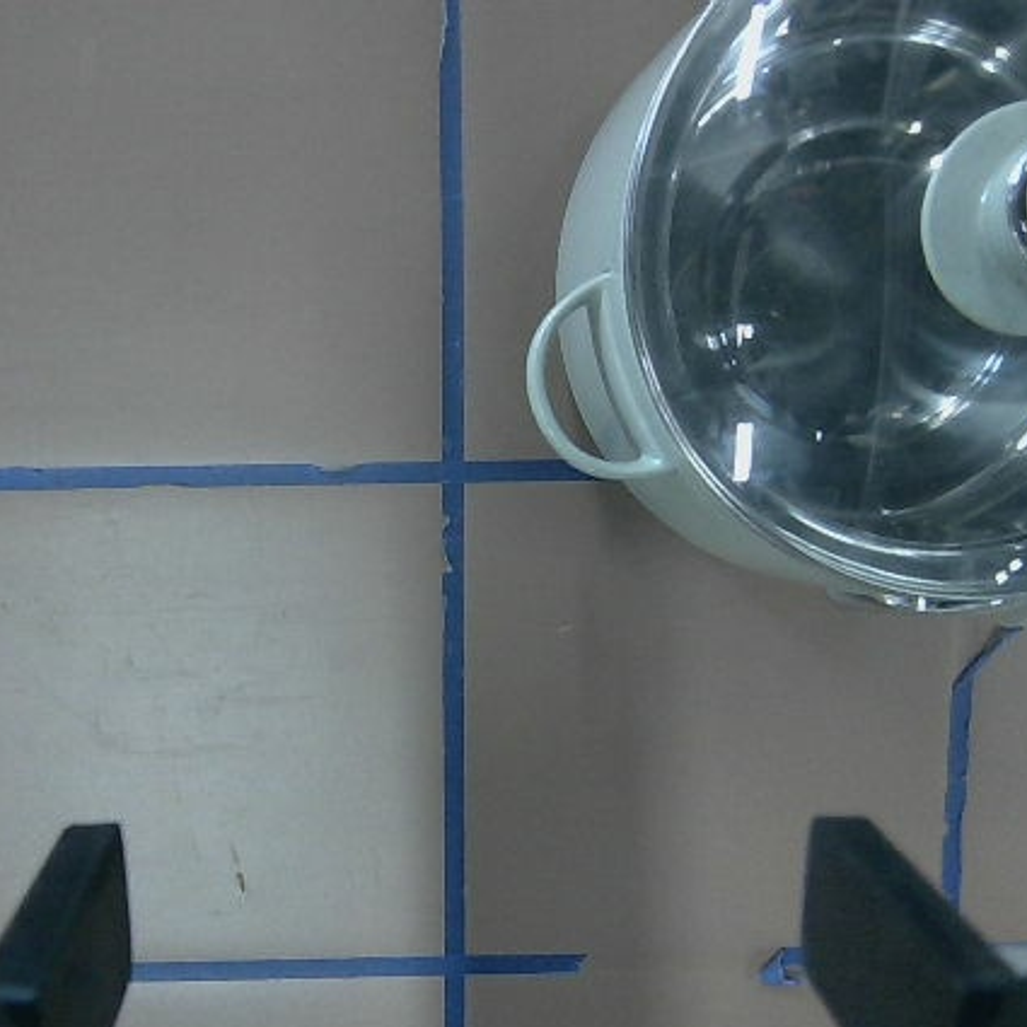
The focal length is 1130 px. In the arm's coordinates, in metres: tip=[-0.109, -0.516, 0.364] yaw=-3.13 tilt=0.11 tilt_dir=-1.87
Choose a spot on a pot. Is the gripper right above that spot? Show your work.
Pot: at (842, 315)
Spot straight below the gripper: (400, 580)
Error right in the image ≈ 0.181 m
Error up in the image ≈ 0.111 m
Image right, in the arm's axes = (cos(yaw), sin(yaw)) = (cos(-3.13), sin(-3.13)) = (-1.000, -0.012)
Image up, in the arm's axes = (-sin(yaw), cos(yaw)) = (0.012, -1.000)
Move = error right × image right + error up × image up = 0.181 × (-1.000, -0.012) + 0.111 × (0.012, -1.000) = (-0.180, -0.113) m
Goal = tip + move = (-0.109, -0.516) + (-0.180, -0.113) = (-0.289, -0.629) m
Length of the move = √((-0.180)² + (-0.113)²) = 0.213 m
Lined up (within 0.02 m)? 0.213 ≥ 0.02, so no
